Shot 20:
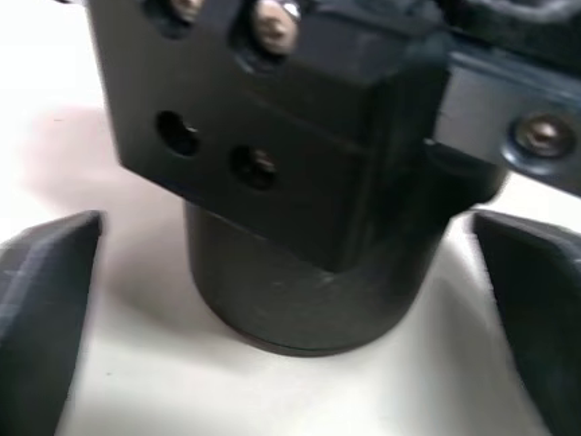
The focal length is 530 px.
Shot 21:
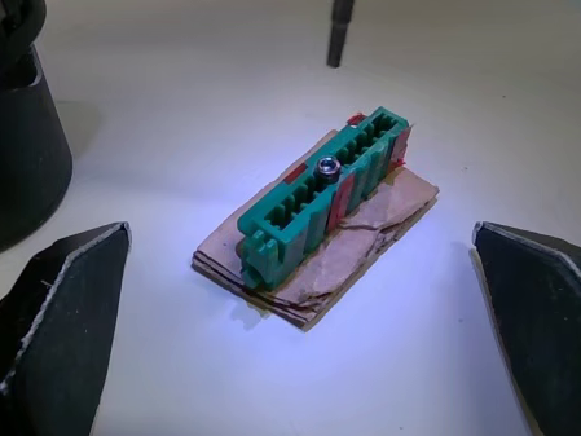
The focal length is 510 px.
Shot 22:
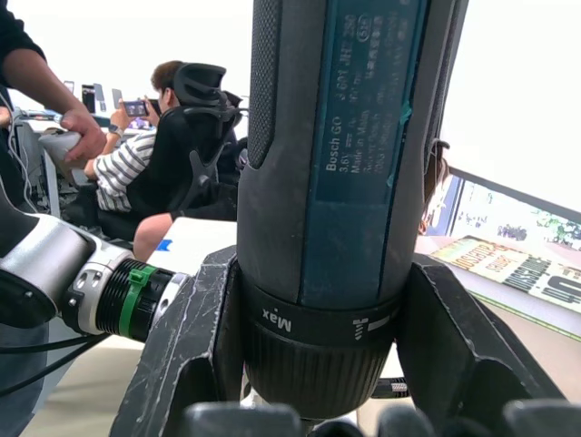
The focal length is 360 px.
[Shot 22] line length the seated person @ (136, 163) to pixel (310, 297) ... 139 centimetres.
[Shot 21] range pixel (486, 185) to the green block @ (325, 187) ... 4 centimetres.
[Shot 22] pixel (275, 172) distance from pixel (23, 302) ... 26 centimetres.
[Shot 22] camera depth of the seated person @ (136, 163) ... 132 centimetres.
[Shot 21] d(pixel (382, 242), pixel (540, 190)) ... 4 centimetres.
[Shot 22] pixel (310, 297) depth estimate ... 7 centimetres.
